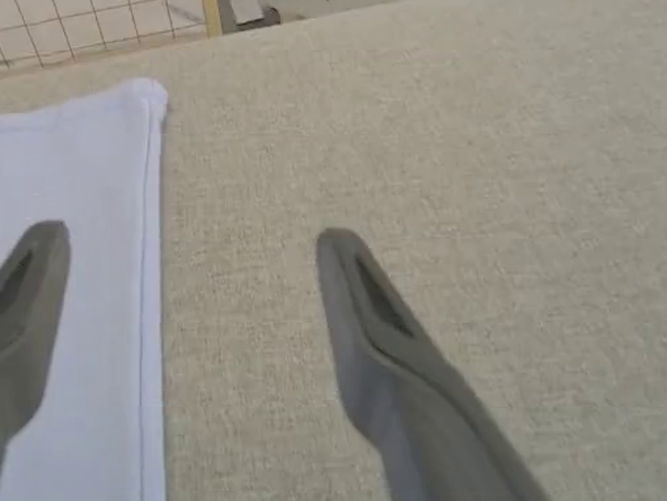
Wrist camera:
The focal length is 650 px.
The grey table at 578,239 closer than pixel 202,491?
[a] Yes [b] No

b

Can you tell if pixel 539,60 is closer to the camera than pixel 41,475?
[a] Yes [b] No

b

Depth of pixel 661,53 from the viewer?
[a] 67.9 cm [b] 34.1 cm

b

What's the z-distance of pixel 632,80 from the camera?
[a] 18.1 cm [b] 32.4 cm

b

